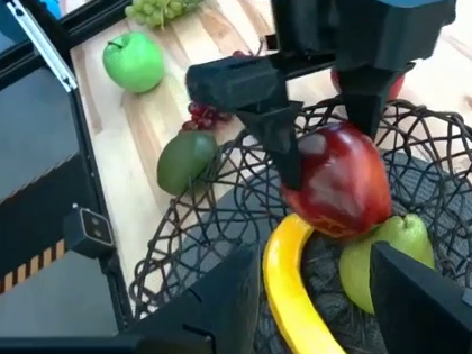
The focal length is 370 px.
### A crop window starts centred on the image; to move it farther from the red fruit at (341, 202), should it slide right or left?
left

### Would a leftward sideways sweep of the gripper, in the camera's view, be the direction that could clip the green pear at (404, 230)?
no

